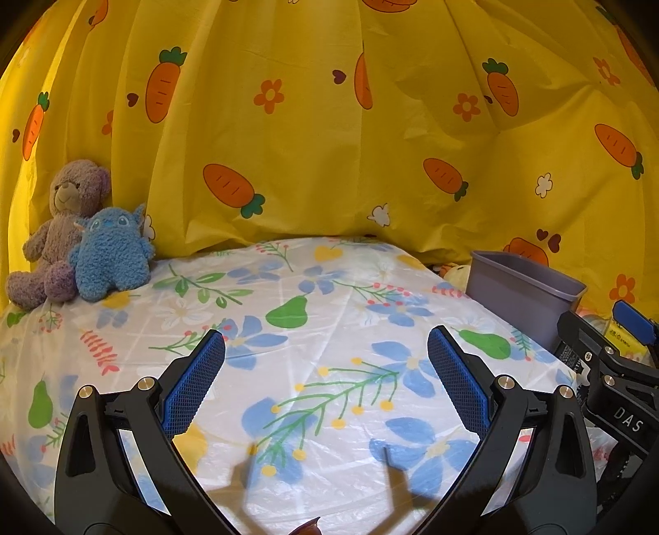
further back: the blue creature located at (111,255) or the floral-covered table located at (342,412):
the blue creature
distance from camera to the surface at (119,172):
38.3cm
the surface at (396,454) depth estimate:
15.8cm
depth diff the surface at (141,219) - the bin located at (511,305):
11.7cm
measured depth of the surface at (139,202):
43.9cm
